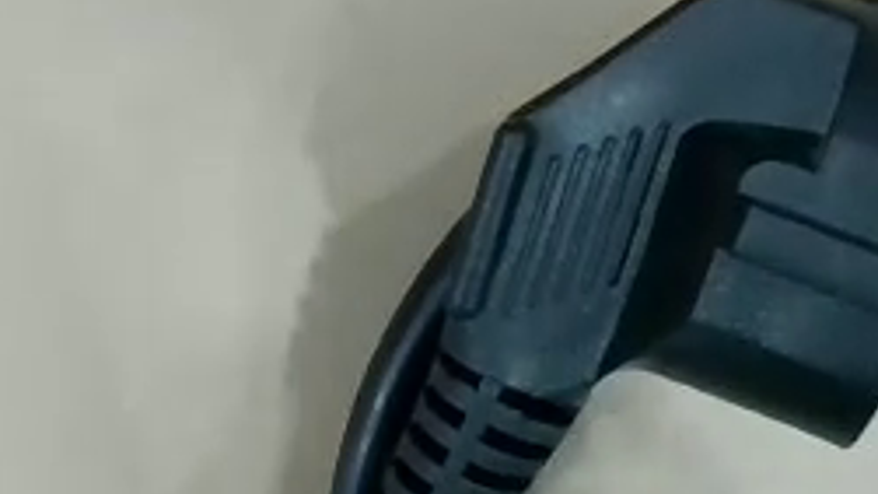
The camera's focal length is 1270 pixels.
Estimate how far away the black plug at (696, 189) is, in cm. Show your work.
Real size ≈ 3.3 cm
Endpoints: (654, 24), (753, 407)
Size in pixels = √((753 − 654)² + (407 − 24)²) = 396 px
Depth = focal length × real size ÷ size in pixels = 1270 × 3.3 ÷ 396 = 10.6 cm
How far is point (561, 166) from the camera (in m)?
0.100
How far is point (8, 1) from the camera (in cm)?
12.6
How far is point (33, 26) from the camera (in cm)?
12.7
